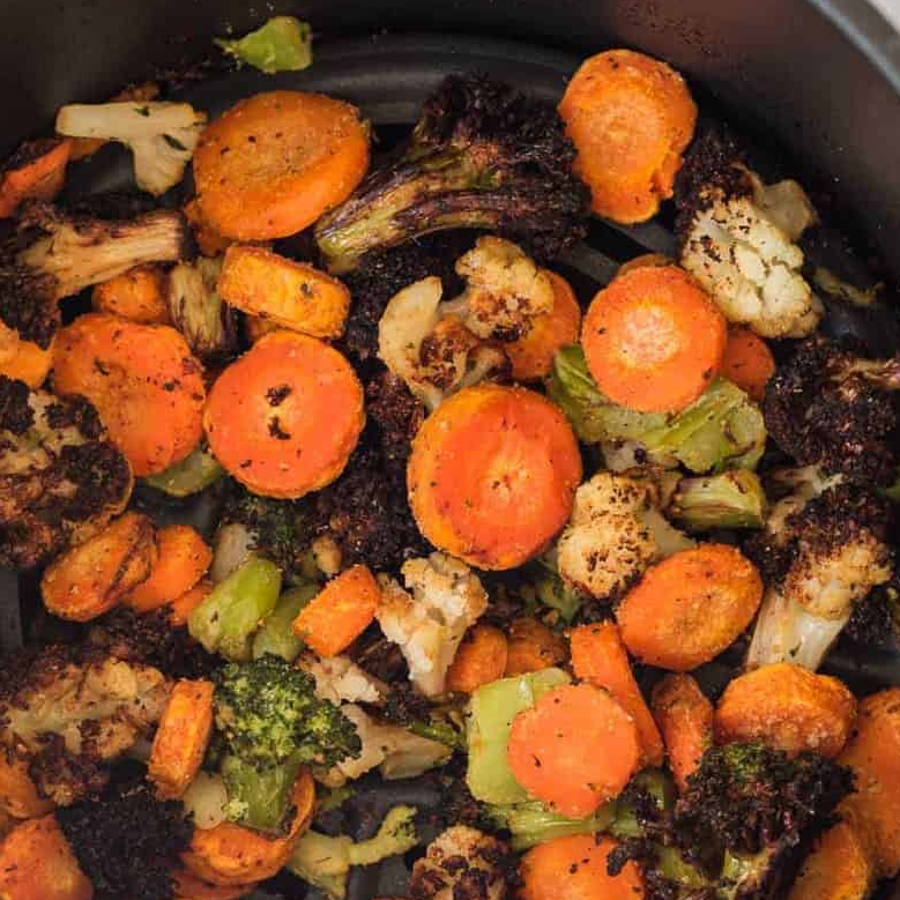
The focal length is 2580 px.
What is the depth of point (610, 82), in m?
0.468
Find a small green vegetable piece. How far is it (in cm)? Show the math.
Pixel: (660, 432)
Edge pixels: (544, 388), (763, 446)
Span in the image = √((763 - 544)² + (446 - 388)²) = 227 px
Actual span ≈ 4.1 cm
Distance from the camera = focal length · actual span / span in the image = 2580 · 4.1 / 227 = 46.6 cm
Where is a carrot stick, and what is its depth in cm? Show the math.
Pixel: (885, 776)
Edge pixels: (885, 687), (885, 876)
Span in the image = 876 - 687 = 189 px
Actual span ≈ 3.4 cm
Distance from the camera = focal length · actual span / span in the image = 2580 · 3.4 / 189 = 46.4 cm
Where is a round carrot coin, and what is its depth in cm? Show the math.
Pixel: (493, 475)
Edge pixels: (469, 564), (521, 386)
Span in the image = √((521 - 469)² + (564 - 386)²) = 185 px
Actual span ≈ 3.3 cm
Distance from the camera = focal length · actual span / span in the image = 2580 · 3.3 / 185 = 46.0 cm
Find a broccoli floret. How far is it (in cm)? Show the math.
Pixel: (469, 177)
Edge pixels: (318, 222), (571, 148)
Span in the image = √((571 - 318)² + (222 - 148)²) = 264 px
Actual span ≈ 4.8 cm
Distance from the camera = focal length · actual span / span in the image = 2580 · 4.8 / 264 = 46.9 cm
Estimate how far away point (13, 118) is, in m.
0.475
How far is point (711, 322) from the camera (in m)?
0.463
